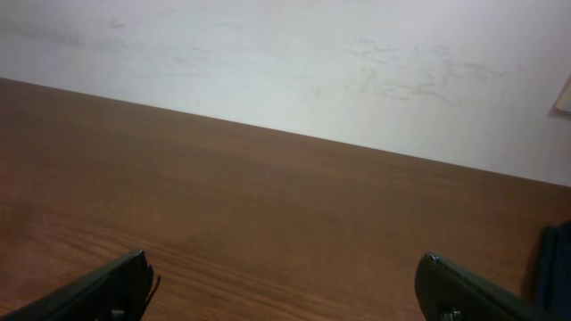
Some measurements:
lens-to-spot at column 49, row 125 distance: 0.552 meters.
the spot at column 197, row 262 camera distance: 0.309 meters.
depth reading for the spot at column 468, row 129: 0.557 meters.
farther from camera (the spot at column 95, row 249 vs the spot at column 291, row 179): The spot at column 291, row 179.
the spot at column 517, row 144 z distance from camera: 0.549 meters.
distance from camera to the spot at column 383, row 307: 0.284 meters.
